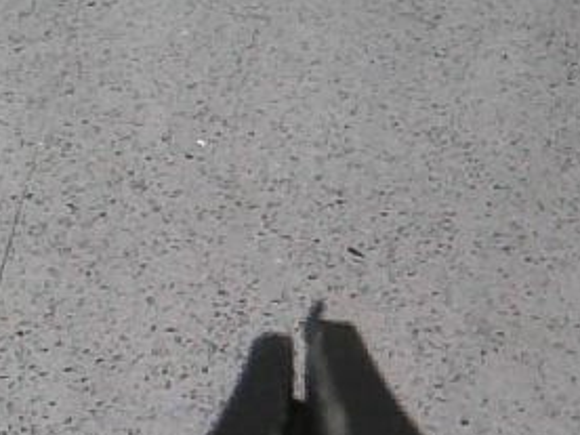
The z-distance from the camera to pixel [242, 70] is 0.44 metres.
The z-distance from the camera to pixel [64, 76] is 0.44 metres.
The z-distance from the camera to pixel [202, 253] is 0.37 metres.
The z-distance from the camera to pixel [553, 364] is 0.34 metres.
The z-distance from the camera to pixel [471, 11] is 0.48 metres.
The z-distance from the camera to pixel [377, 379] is 0.10 metres.
